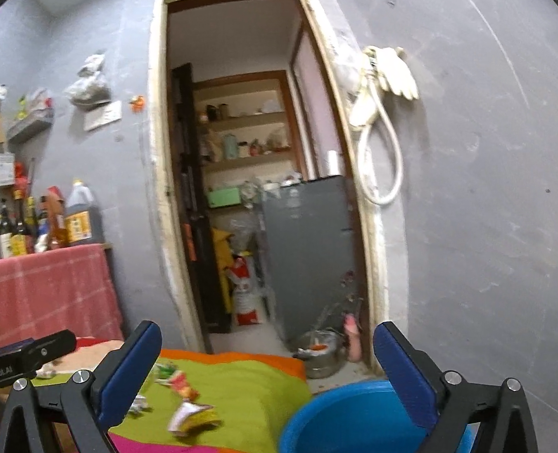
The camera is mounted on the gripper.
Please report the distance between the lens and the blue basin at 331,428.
32.1 centimeters.
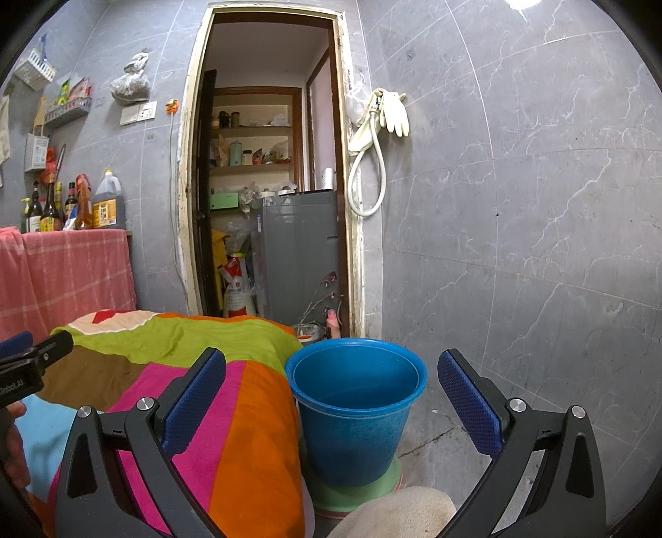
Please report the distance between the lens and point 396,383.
51.9 centimeters.
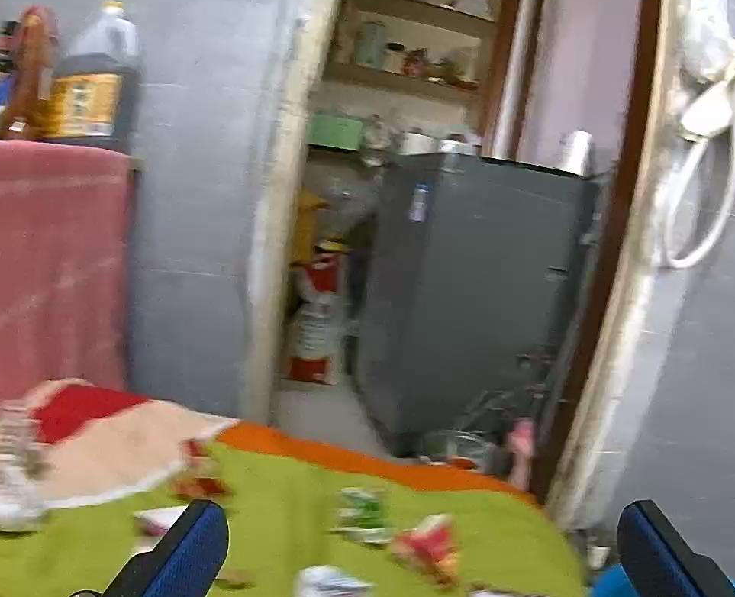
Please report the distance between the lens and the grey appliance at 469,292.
119.6 centimeters.
